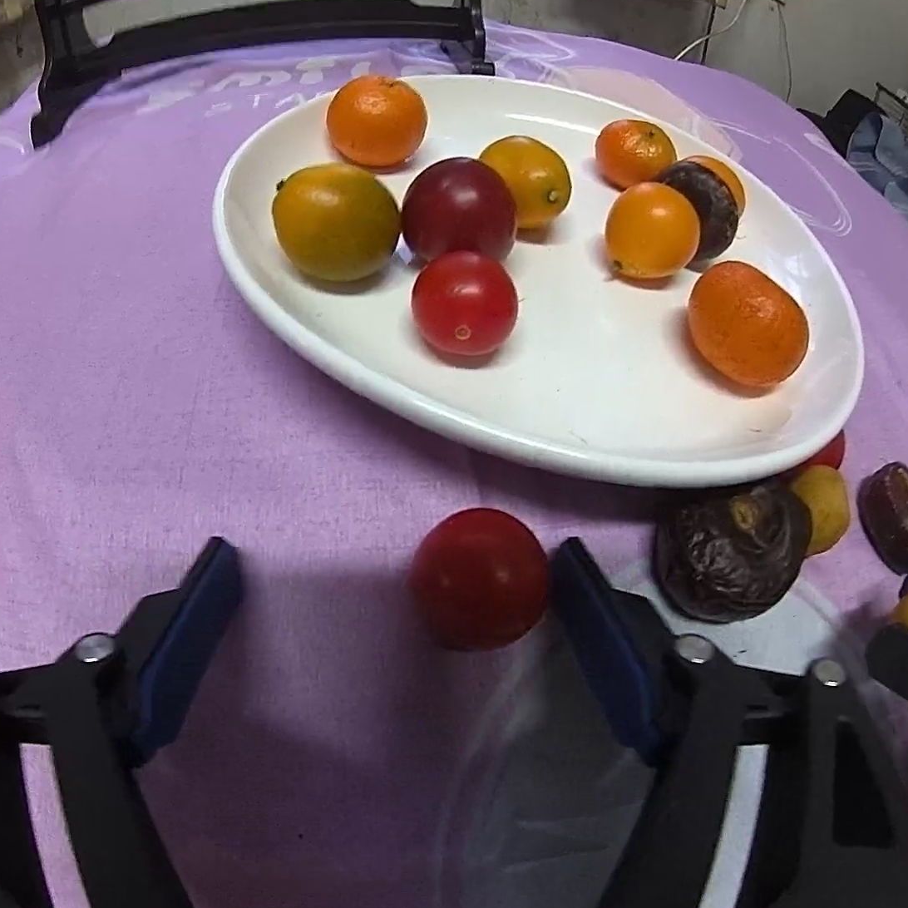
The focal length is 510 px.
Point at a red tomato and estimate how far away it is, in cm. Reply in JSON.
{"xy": [477, 575], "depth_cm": 9.5}
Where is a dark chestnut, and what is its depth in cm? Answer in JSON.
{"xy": [730, 560], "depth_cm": 9.9}
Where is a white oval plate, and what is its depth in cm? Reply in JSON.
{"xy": [565, 411], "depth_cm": 13.7}
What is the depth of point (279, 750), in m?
0.093
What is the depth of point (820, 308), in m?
0.152
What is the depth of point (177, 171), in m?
0.223
